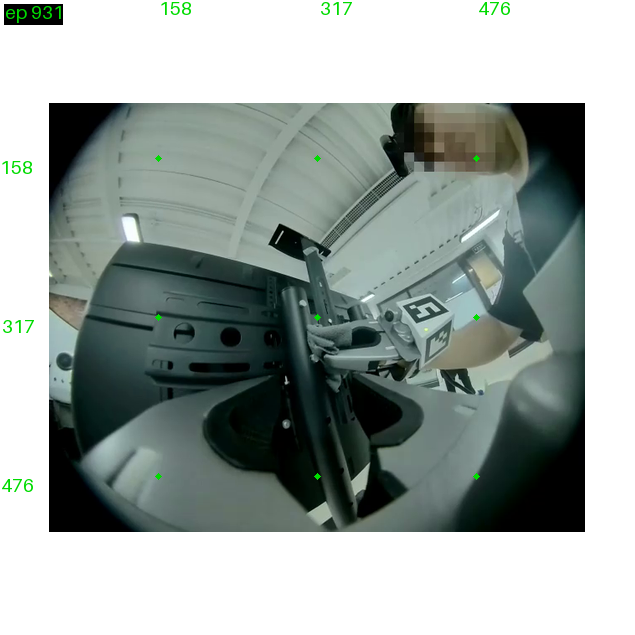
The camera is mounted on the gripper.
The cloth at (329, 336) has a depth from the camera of 16.4 centimetres.
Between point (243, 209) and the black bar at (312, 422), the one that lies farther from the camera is point (243, 209).
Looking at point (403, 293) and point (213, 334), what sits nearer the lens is point (213, 334).
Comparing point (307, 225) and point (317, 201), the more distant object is point (307, 225).
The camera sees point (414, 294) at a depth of 302.1 centimetres.
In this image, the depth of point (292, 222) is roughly 132.0 centimetres.
